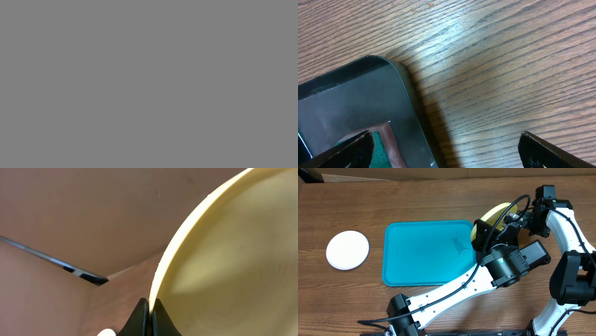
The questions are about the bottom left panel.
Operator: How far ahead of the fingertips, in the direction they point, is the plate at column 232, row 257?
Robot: 1.3 cm
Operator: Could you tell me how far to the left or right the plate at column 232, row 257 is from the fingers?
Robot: 5.3 cm right
